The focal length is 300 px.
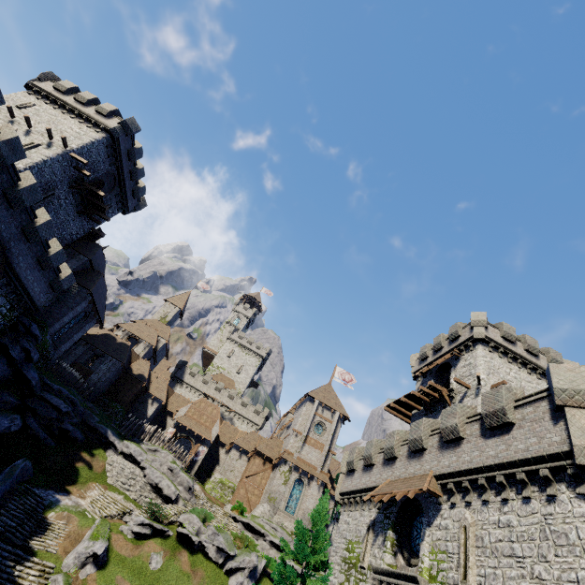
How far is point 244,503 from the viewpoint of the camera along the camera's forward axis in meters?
36.1

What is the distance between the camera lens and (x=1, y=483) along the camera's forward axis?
20.3 m

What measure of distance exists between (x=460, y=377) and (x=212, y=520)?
28.9m

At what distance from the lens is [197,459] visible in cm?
3969

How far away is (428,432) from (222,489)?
3117 cm

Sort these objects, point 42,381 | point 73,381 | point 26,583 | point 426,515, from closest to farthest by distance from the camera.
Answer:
point 426,515, point 26,583, point 42,381, point 73,381

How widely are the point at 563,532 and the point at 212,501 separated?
3622 centimetres

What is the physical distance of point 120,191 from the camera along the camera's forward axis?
1380 inches

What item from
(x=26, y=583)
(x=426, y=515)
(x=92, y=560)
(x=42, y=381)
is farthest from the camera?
(x=42, y=381)

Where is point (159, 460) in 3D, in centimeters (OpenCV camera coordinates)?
(-1424, 1798, 3195)

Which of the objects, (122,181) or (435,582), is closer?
(435,582)

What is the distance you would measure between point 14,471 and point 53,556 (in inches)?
261

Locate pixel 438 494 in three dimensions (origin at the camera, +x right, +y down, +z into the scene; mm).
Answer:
(7325, 10171, 15103)

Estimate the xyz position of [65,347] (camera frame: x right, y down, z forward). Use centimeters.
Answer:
(-2366, 578, 3095)

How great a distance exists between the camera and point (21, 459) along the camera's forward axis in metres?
24.2

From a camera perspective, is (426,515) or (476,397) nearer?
(426,515)

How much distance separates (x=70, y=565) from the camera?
18.9 m

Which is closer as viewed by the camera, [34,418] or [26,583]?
[26,583]

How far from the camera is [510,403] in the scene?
13889 mm

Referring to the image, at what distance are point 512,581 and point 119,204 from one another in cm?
4369

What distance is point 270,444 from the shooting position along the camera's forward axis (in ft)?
136

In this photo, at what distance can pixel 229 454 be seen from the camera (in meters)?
41.3

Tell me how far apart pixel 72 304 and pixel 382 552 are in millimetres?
32124
